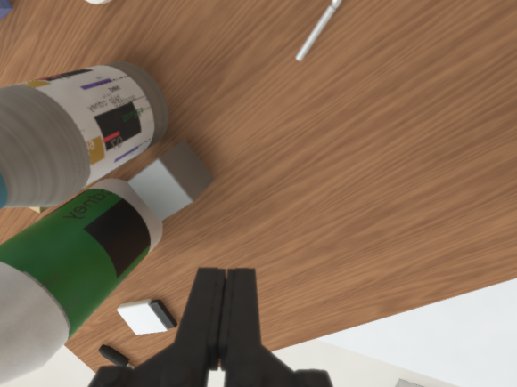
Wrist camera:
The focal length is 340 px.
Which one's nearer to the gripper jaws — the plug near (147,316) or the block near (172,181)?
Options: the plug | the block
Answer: the block
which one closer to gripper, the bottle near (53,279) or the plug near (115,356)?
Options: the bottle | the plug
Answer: the bottle
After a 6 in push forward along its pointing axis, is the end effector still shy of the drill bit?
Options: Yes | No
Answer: No
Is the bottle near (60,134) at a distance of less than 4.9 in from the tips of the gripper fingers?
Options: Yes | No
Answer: Yes
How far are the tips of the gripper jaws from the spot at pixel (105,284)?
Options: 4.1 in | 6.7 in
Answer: 4.1 in
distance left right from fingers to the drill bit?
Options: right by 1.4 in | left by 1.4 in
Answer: right by 1.4 in
